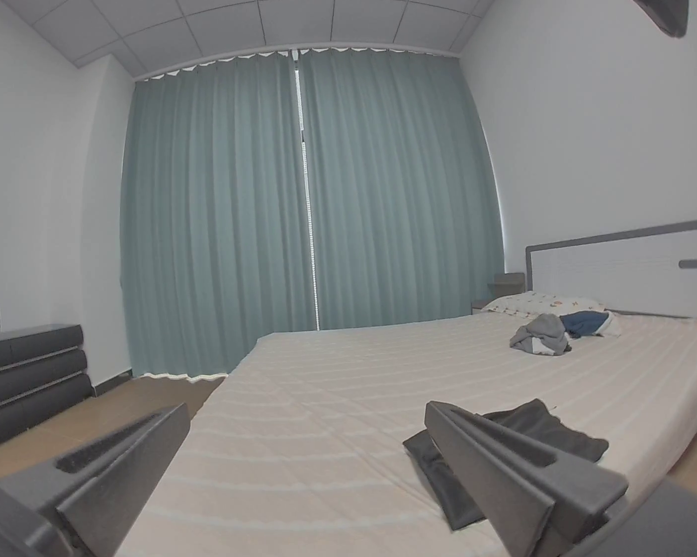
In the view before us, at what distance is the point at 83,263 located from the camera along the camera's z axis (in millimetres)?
1227

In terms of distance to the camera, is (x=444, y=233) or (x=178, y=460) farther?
(x=444, y=233)

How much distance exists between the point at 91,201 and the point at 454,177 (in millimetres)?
2923

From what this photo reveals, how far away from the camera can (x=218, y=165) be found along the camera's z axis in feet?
5.881

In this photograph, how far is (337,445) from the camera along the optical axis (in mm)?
437

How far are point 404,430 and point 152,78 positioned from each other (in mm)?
3301

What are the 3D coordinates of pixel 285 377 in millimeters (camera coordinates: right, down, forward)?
(-203, 330, 799)

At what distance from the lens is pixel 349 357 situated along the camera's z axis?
101.7 centimetres

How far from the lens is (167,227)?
1728mm

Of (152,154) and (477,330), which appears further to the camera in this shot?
(152,154)

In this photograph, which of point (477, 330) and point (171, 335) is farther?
point (171, 335)

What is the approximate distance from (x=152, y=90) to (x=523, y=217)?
3521 millimetres

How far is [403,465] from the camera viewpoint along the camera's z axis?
37.1cm

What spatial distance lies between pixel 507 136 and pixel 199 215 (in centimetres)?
260.3

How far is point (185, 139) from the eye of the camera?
1756 millimetres

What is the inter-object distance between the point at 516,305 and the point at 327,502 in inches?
66.06

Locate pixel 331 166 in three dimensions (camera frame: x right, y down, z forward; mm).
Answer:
(-116, -868, 1918)

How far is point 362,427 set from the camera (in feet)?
1.650

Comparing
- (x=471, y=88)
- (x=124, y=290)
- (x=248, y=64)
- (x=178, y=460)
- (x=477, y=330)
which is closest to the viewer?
(x=178, y=460)

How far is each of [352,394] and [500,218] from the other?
86.06 inches

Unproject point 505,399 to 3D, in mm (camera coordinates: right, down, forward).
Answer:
(398, 292, 563)

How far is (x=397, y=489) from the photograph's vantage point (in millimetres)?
315

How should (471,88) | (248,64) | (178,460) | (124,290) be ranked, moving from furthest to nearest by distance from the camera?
(471,88) → (248,64) → (124,290) → (178,460)
